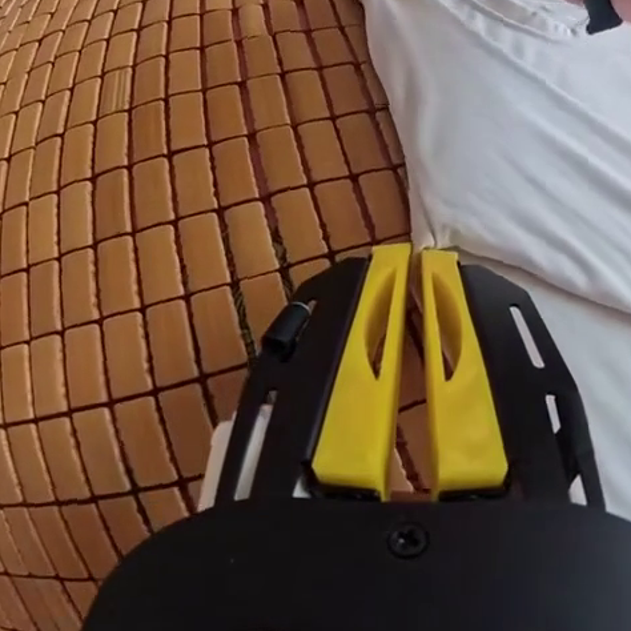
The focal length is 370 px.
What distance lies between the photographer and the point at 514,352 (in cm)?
7.7

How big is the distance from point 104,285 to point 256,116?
0.13 meters

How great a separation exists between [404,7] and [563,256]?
22.1 centimetres

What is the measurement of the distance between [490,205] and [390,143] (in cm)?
7.2

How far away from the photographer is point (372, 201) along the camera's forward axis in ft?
0.65

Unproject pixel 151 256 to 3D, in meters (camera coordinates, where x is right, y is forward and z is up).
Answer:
(-0.088, 0.194, 0.028)

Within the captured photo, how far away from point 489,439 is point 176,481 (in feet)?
0.52

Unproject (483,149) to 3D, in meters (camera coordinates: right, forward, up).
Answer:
(0.103, 0.203, 0.103)

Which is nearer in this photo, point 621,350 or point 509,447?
point 509,447

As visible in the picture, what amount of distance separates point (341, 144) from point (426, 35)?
12.0 centimetres

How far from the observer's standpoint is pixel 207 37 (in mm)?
223

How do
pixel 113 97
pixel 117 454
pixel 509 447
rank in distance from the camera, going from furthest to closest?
pixel 113 97, pixel 117 454, pixel 509 447

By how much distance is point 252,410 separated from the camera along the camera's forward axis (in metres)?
0.08

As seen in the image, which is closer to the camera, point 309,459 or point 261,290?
point 309,459

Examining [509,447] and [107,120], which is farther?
[107,120]

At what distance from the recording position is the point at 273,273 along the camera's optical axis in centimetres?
19.2

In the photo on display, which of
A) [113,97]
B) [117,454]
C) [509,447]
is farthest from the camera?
[113,97]

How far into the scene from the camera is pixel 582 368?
0.589ft

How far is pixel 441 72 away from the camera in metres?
0.21

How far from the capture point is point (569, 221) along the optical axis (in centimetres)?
19.3

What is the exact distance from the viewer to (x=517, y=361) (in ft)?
0.25

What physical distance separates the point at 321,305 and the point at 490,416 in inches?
1.95

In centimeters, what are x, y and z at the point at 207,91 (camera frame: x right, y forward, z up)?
(-7.8, 21.5, 13.8)
